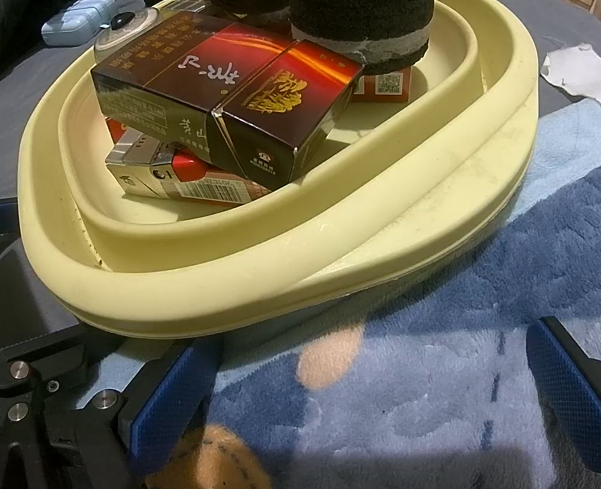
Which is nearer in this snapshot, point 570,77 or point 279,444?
point 279,444

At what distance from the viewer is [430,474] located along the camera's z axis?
9.4cm

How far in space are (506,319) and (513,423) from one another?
3.7 cm

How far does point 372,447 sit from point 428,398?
0.024 m

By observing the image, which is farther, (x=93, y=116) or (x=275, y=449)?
(x=93, y=116)

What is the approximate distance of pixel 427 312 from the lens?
120mm

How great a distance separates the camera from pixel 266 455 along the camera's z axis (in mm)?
108

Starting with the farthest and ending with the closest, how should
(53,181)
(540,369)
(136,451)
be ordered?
(53,181), (540,369), (136,451)

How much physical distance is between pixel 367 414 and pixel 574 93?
7.99 inches

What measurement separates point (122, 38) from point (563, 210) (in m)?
0.236

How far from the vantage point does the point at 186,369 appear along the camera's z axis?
0.099 m

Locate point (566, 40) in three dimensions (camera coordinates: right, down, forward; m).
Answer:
(0.188, -0.149, 0.194)

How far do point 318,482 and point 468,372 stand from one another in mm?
59

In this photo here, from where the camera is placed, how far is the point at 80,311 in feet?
0.345

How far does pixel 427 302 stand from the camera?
0.121 m

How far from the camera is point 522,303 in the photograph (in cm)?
11.5

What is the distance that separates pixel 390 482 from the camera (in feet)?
0.313

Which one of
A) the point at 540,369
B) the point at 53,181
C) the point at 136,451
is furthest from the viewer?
the point at 53,181

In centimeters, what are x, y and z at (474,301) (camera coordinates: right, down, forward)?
(5.9, 2.0, 11.8)

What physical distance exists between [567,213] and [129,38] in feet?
0.771

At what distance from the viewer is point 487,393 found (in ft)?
0.341

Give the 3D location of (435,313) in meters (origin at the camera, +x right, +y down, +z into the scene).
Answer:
(0.044, 0.024, 0.119)

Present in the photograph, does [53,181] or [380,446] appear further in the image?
[53,181]
